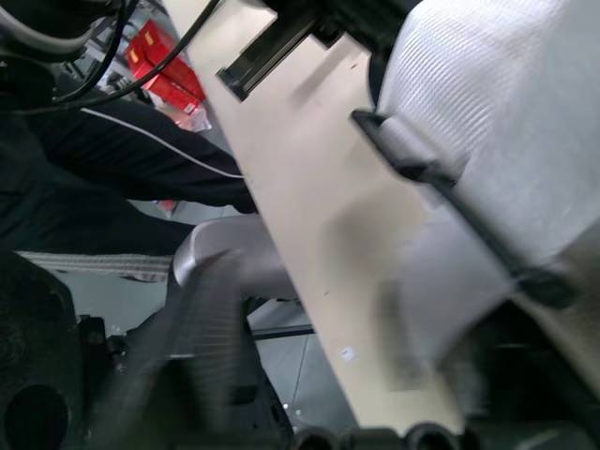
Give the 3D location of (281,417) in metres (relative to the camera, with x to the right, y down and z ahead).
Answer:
(-0.015, 0.151, 0.287)

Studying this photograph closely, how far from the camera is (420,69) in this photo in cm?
8.6

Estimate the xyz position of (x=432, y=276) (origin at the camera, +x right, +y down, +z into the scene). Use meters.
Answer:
(0.032, 0.012, 0.087)

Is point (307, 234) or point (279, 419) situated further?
point (279, 419)

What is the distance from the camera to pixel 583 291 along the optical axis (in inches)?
2.61

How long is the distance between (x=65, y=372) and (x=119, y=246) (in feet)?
1.633

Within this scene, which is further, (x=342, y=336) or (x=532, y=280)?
(x=342, y=336)

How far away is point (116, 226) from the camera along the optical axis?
0.625 metres

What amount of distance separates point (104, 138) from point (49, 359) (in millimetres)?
562

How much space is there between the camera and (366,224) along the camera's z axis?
0.489 ft

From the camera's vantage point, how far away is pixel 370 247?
0.145 metres

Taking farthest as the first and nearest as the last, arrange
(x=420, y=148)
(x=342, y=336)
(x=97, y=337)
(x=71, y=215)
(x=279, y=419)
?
(x=71, y=215) > (x=279, y=419) > (x=97, y=337) > (x=342, y=336) > (x=420, y=148)

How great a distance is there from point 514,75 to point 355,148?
0.311ft

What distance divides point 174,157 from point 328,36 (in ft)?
2.203

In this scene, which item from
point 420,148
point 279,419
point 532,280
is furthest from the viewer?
point 279,419

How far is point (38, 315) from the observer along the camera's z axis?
7.21 inches

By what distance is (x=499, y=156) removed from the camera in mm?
68

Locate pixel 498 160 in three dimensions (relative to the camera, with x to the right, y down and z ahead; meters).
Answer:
(0.037, -0.012, 0.069)

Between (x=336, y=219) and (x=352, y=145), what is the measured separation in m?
0.034

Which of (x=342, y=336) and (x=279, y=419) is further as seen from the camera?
(x=279, y=419)

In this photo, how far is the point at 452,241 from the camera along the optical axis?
0.265ft

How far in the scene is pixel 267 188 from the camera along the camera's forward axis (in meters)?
0.189

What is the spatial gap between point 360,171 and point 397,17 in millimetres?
65
